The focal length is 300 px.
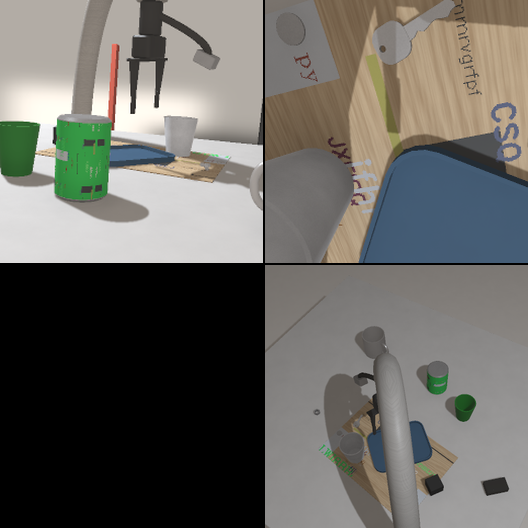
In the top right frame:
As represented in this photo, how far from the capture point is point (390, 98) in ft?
0.685

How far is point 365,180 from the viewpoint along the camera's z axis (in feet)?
0.754

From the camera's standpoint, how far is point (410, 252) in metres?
0.234

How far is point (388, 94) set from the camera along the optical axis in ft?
0.683

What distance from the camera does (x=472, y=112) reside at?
197 mm

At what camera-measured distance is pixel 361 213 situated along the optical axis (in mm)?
239
